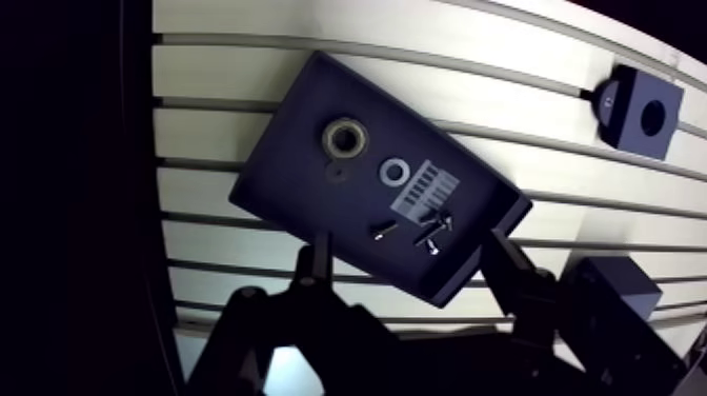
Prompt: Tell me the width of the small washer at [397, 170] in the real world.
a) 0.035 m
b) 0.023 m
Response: b) 0.023 m

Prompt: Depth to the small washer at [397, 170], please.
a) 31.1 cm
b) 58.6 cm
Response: a) 31.1 cm

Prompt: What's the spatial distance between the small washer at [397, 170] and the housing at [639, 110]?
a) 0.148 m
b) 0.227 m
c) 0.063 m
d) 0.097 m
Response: b) 0.227 m

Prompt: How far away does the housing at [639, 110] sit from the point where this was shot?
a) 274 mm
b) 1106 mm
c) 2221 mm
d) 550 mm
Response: a) 274 mm

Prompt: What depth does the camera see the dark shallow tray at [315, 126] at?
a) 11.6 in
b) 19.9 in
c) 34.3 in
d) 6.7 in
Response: a) 11.6 in

